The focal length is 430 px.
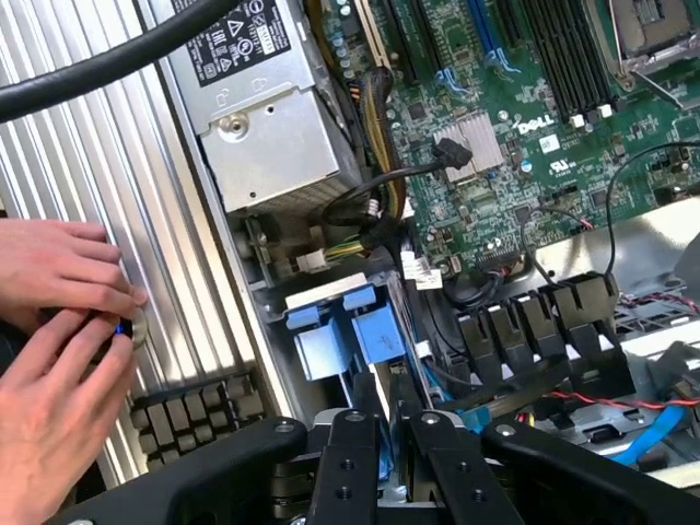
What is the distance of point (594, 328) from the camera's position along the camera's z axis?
267 millimetres

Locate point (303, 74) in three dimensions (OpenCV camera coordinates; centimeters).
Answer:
(-2.2, -9.4, 20.9)

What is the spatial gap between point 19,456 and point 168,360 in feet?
0.454

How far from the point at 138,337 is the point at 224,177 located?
0.258m

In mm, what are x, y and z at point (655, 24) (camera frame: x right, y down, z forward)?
(228, -181, 318)

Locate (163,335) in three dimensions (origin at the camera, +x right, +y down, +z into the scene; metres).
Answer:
(-0.181, 0.066, 0.416)

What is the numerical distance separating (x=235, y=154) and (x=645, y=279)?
332mm

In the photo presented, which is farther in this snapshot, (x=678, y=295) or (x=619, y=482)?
(x=678, y=295)

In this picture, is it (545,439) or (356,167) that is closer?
(545,439)

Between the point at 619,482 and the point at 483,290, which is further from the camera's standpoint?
the point at 483,290

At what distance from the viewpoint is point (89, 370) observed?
34.5 cm

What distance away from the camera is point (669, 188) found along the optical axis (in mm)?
312

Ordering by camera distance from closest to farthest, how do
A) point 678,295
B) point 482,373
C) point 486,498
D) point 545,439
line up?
point 486,498
point 545,439
point 482,373
point 678,295

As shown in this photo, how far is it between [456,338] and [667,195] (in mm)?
191

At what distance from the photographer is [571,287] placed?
0.271 meters

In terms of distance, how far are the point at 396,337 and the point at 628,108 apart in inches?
10.56

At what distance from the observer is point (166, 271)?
1.350 feet

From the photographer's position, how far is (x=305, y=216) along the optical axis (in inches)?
12.75

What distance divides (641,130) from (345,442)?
0.354m

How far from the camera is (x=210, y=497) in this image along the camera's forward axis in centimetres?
8.5

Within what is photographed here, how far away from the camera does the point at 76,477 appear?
0.329 metres

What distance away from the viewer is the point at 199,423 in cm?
37.9

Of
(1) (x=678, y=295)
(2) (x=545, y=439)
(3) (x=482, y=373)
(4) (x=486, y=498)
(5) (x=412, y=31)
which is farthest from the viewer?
(5) (x=412, y=31)
